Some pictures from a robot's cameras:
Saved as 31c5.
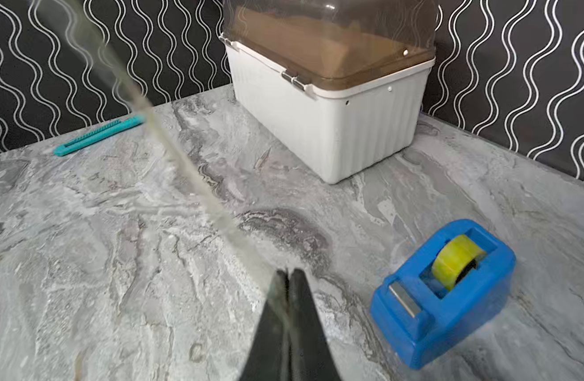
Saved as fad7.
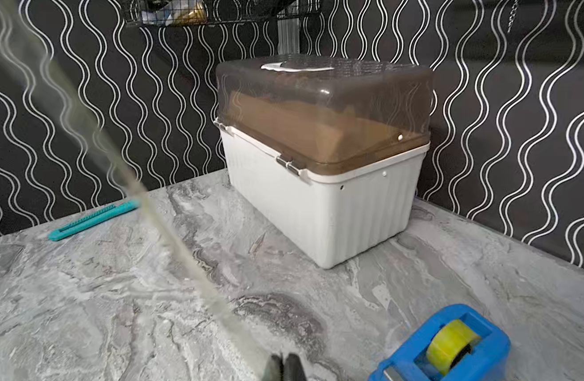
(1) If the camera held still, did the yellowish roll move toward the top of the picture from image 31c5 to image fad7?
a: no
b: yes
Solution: a: no
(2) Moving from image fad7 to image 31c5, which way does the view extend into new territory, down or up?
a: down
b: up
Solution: a: down
